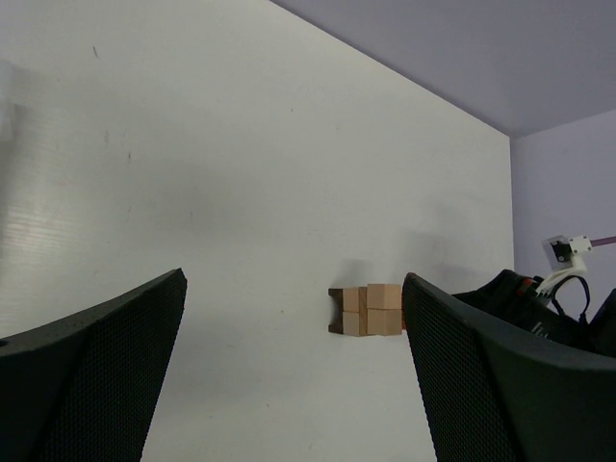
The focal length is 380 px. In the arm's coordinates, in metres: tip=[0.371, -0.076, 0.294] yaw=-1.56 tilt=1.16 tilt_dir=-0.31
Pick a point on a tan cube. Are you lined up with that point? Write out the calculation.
Tan cube: pixel (383, 295)
Where the gripper would land, going straight down: (136, 288)
Gap right in the image ≈ 0.249 m
Gap up in the image ≈ -0.003 m
Image right, in the arm's axes = (cos(yaw), sin(yaw)) = (cos(-1.56), sin(-1.56)) = (0.011, -1.000)
Image up, in the arm's axes = (-sin(yaw), cos(yaw)) = (1.000, 0.011)
Move = gap right * image right + gap up * image up = 0.249 * (0.011, -1.000) + (-0.003) * (1.000, 0.011) = (0.000, -0.249) m
Target = tip + move = (0.371, -0.076) + (0.000, -0.249) = (0.371, -0.325) m
Length of the move = sqrt(0.000^2 + (-0.249)^2) = 0.249 m
Lined up (within 0.02 m)? 0.249 >= 0.02, so no
